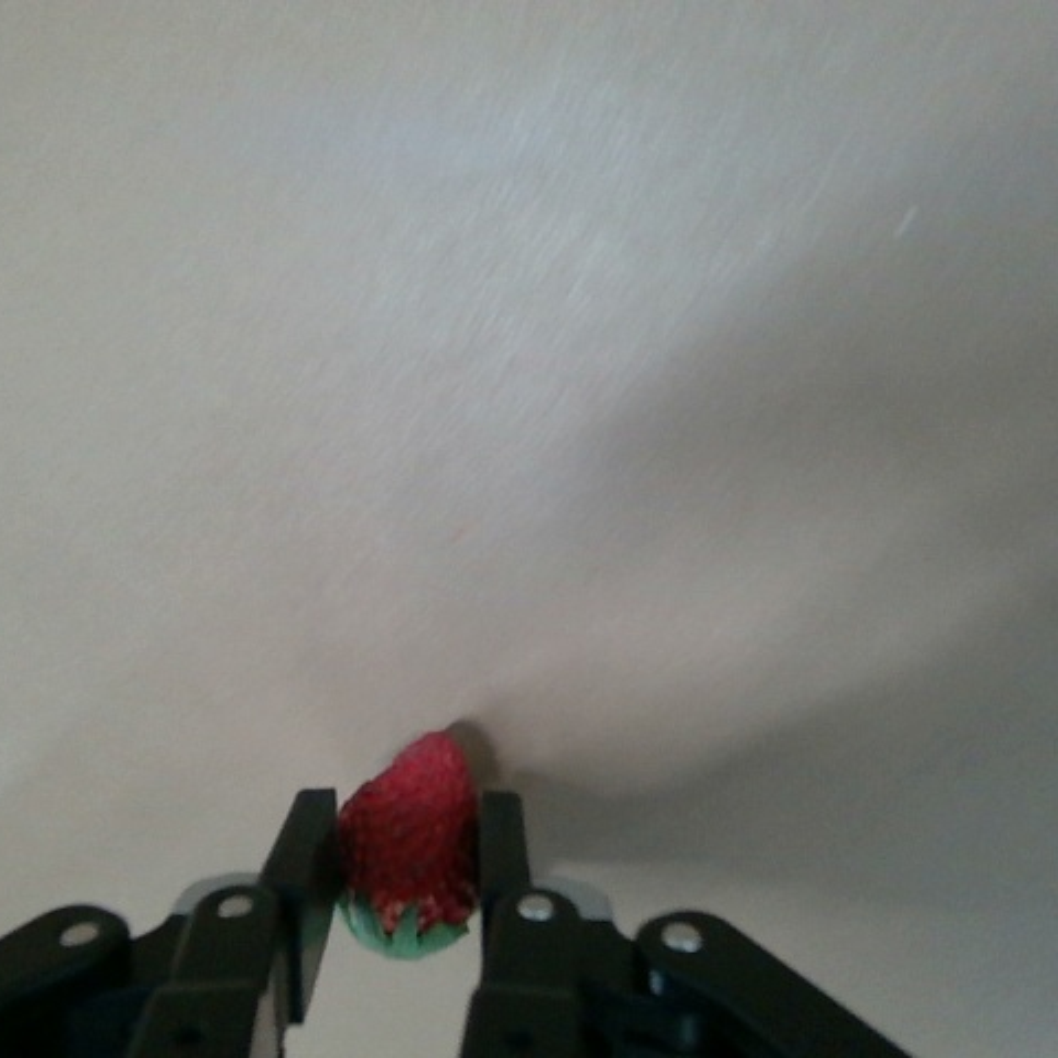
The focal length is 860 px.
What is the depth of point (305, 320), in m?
0.16
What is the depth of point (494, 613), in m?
0.16
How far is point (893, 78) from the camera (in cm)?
11.9
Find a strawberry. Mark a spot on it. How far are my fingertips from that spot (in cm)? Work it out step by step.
Where the fingertips would meet: pixel (412, 843), depth ≈ 16.4 cm
Strawberry: pixel (406, 827), depth ≈ 14.1 cm
Ahead = object depth − fingertip depth = 14.1 − 16.4 = -2.3 cm
Right of the fingertips ≈ 0.1 cm
Down from the fingertips ≈ -1.1 cm
Straight-line distance = √(ahead² + right² + down²) = √((-2.3)² + 0.1² + (-1.1)²) = 2.6 cm
